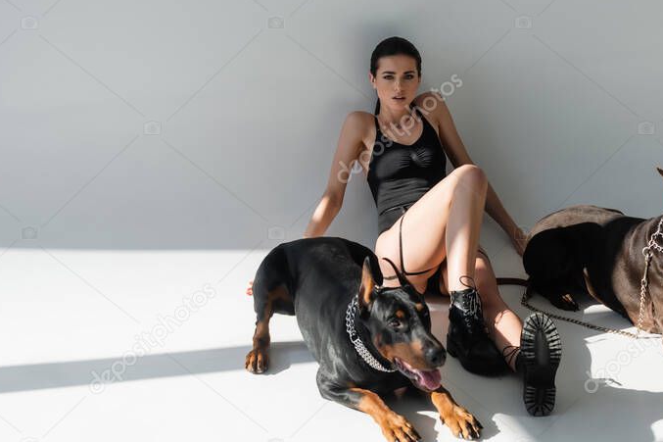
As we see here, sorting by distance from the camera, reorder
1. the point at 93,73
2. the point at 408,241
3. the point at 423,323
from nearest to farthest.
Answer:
the point at 423,323
the point at 408,241
the point at 93,73

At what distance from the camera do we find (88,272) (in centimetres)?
375

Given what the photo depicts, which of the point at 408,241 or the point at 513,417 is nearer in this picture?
the point at 513,417

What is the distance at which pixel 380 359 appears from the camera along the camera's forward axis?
102 inches

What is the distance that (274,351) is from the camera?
3161mm

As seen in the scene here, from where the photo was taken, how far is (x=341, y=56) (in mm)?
3933

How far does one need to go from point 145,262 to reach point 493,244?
1499mm

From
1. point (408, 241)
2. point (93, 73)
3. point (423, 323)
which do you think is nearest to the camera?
point (423, 323)

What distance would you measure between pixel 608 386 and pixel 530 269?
2.20 feet

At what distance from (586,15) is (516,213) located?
3.11 feet

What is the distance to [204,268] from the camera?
3.79 meters

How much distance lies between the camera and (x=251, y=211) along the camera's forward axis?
13.4 feet

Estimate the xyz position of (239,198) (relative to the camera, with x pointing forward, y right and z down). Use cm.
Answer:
(410, -42, -10)

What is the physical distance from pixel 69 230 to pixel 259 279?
1.31 meters

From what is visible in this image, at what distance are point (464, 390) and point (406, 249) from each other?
629mm

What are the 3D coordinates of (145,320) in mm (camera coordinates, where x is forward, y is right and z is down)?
(3377, -690, 369)

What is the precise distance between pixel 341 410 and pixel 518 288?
3.56 feet

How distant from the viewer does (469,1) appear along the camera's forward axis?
391 centimetres

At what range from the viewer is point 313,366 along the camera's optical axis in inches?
120

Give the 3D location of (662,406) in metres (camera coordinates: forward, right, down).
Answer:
(2.73, 1.00, 0.56)

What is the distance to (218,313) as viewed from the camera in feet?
11.3

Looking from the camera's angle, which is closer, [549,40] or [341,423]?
[341,423]

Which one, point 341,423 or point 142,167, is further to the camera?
point 142,167
